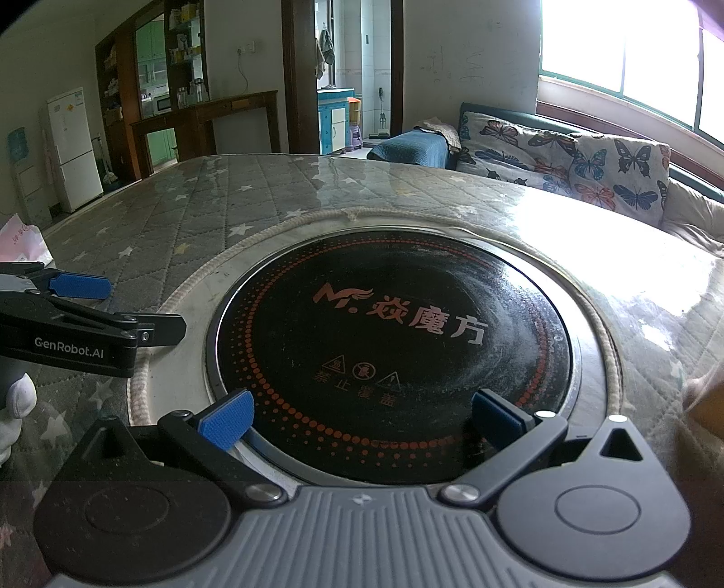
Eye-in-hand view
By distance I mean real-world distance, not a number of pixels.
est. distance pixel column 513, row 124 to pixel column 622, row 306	161 cm
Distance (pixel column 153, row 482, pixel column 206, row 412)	4 cm
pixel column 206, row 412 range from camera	10 cm
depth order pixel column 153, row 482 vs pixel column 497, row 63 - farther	pixel column 497, row 63
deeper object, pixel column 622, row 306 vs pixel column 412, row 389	pixel column 622, row 306
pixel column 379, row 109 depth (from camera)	378 cm
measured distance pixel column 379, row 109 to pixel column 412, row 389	450 cm
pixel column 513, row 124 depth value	138 cm
